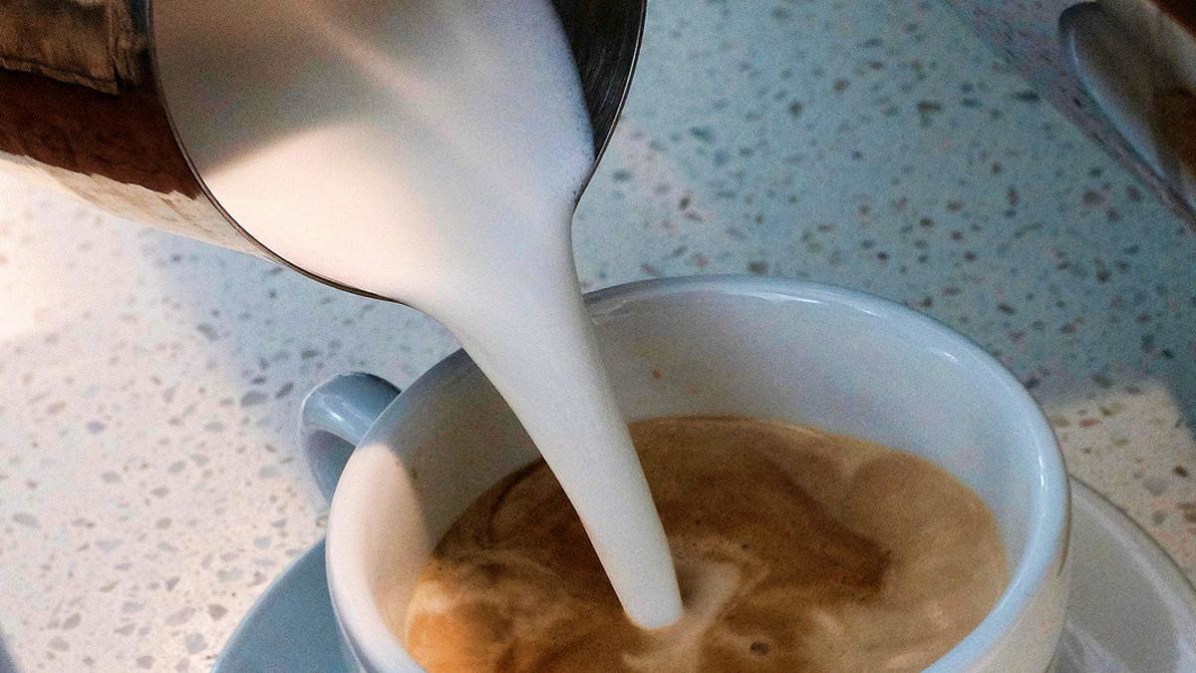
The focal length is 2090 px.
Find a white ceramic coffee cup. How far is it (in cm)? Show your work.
Location: (699, 373)
Edges: (310, 457), (1046, 421)
Size in pixels = sqrt((1046 - 310)^2 + (457 - 421)^2) = 737 px
True size: about 10.2 cm
Distance = focal length * true size / size in pixels = 2090 * 10.2 / 737 = 28.9 cm
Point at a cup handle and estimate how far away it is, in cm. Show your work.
Location: (340, 423)
Edges: (312, 476), (367, 374)
Size in pixels = sqrt((367 - 312)^2 + (476 - 374)^2) = 116 px
True size: about 1.7 cm
Distance = focal length * true size / size in pixels = 2090 * 1.7 / 116 = 30.6 cm
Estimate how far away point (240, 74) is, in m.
0.27
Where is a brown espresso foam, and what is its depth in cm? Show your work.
Location: (734, 555)
Edges: (399, 608), (997, 536)
Size in pixels = sqrt((997 - 399)^2 + (608 - 536)^2) = 602 px
True size: about 8.3 cm
Distance = focal length * true size / size in pixels = 2090 * 8.3 / 602 = 28.8 cm
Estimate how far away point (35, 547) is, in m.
0.36
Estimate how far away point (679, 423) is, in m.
0.31
